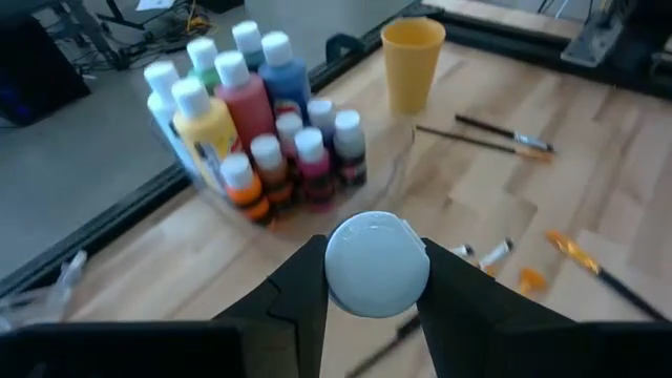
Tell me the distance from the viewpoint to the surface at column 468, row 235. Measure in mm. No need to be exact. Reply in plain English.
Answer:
The camera is 404 mm from the surface at column 468, row 235.
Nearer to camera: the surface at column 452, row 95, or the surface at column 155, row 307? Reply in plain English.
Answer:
The surface at column 155, row 307 is in front.
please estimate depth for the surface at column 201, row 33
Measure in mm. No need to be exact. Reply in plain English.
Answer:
2702 mm, roughly.
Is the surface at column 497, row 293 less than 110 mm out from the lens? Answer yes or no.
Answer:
yes
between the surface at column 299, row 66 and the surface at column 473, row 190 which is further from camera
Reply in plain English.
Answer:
Farther: the surface at column 473, row 190
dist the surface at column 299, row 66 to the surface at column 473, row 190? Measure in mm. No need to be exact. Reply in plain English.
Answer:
Estimated: 270 mm.
